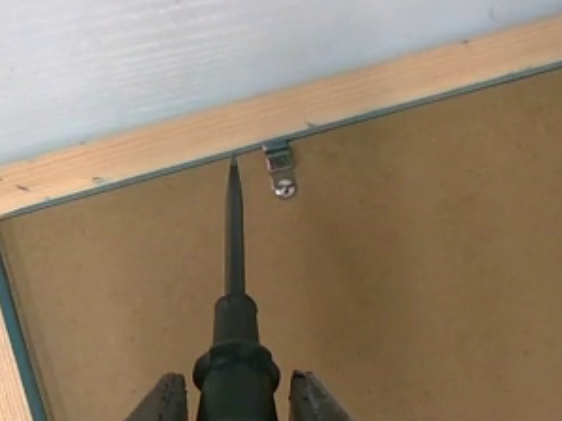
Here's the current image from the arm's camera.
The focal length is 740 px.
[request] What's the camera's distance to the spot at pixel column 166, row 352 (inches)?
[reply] 9.3
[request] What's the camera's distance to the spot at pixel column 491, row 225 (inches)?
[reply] 9.6
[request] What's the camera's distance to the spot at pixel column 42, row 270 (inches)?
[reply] 9.3
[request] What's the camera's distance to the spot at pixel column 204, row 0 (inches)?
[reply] 10.0
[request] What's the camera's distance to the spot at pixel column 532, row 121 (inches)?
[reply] 9.7
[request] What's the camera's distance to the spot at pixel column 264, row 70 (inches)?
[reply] 9.9
